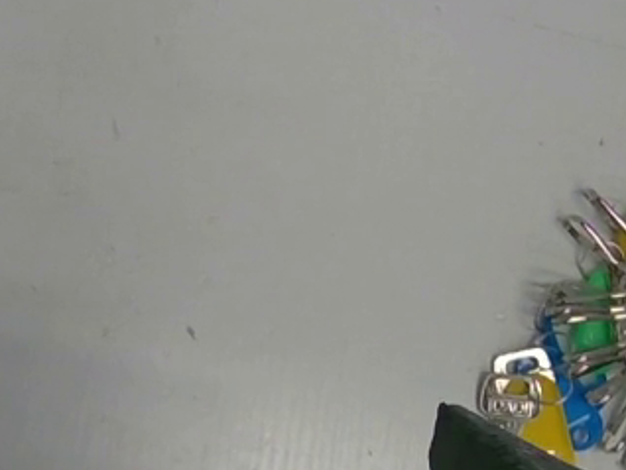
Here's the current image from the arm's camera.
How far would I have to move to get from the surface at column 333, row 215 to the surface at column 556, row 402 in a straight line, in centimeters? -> Roughly 12.2 cm.
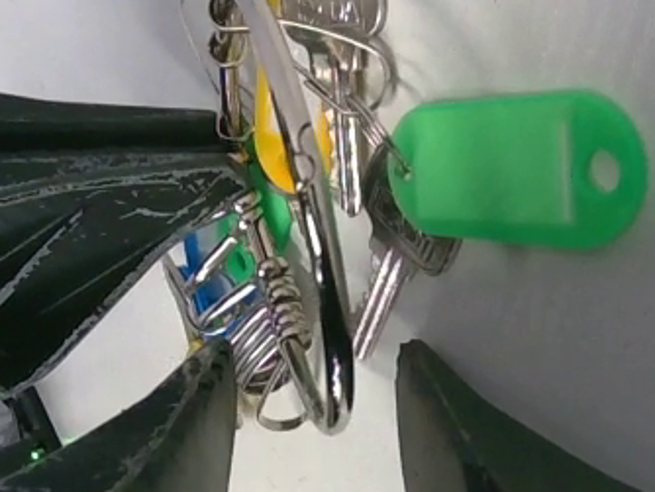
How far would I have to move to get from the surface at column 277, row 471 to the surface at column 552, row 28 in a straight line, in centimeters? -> Roughly 15.6 cm.
